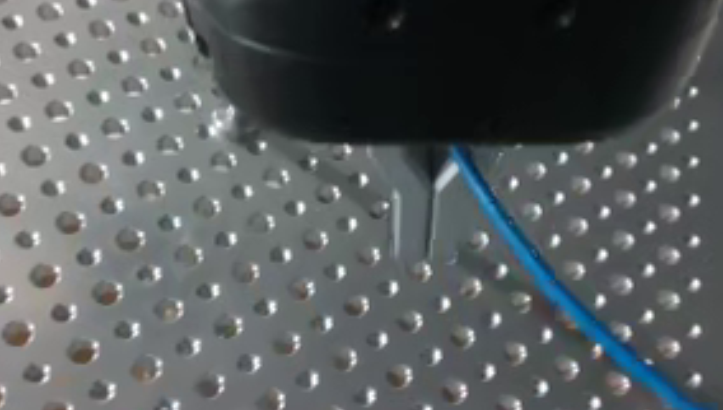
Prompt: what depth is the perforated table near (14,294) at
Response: 246 mm

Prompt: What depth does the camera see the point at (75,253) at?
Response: 256 mm

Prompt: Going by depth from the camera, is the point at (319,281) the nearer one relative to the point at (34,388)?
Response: no

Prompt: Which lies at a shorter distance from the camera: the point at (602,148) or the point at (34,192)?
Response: the point at (34,192)

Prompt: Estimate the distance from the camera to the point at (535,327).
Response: 284 mm

